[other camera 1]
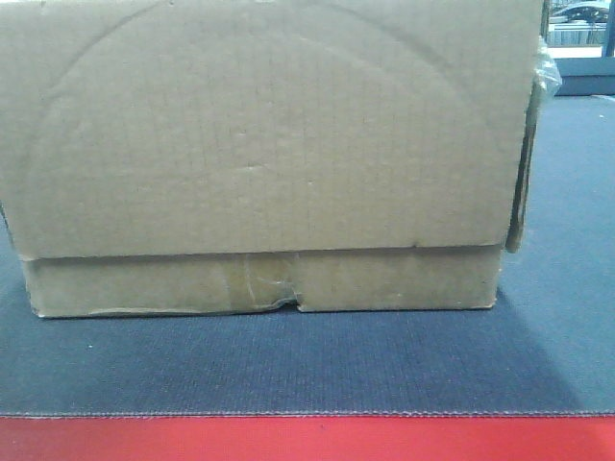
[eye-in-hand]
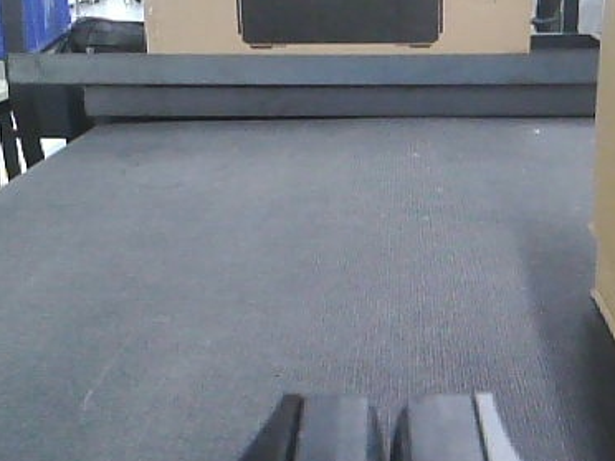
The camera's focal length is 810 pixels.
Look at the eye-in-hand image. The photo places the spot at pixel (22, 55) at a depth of 38.1 inches.
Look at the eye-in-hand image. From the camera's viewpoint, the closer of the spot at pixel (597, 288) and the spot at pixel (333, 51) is the spot at pixel (597, 288).
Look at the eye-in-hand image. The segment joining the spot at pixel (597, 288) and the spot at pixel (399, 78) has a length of 19.9 inches.
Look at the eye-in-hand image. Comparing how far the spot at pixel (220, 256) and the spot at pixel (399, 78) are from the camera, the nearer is the spot at pixel (220, 256).
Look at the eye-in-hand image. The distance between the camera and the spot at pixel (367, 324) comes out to 19.3 inches.
